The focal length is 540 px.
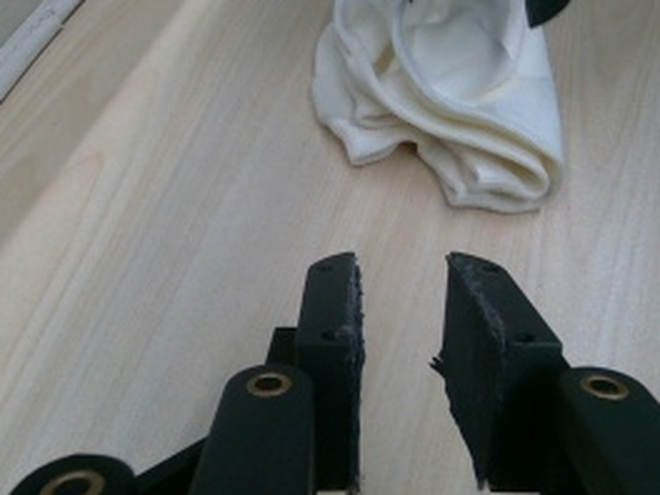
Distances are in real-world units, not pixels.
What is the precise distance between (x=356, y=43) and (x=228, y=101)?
0.173ft

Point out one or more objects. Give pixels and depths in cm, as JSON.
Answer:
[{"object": "cloth", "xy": [443, 101], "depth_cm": 16.8}]

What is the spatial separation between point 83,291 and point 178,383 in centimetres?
4.4

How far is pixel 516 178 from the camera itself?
0.178m

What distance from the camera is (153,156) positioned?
0.638ft

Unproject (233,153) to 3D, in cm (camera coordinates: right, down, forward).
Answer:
(-3.4, -3.3, 19.5)

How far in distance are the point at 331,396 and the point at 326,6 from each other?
0.193 metres

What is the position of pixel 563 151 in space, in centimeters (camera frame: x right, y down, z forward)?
(7.7, -3.2, 17.7)

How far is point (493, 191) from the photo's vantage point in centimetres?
18.4

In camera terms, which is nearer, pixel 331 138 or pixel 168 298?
pixel 168 298

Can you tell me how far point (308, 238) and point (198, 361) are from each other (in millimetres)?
52

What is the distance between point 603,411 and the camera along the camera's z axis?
0.208ft

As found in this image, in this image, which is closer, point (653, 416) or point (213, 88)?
point (653, 416)

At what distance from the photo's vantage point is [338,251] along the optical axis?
17.8 centimetres

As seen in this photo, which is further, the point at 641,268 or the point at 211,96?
the point at 211,96

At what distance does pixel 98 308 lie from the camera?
0.557 feet

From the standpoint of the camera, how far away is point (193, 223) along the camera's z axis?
18.3 centimetres

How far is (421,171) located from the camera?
192mm
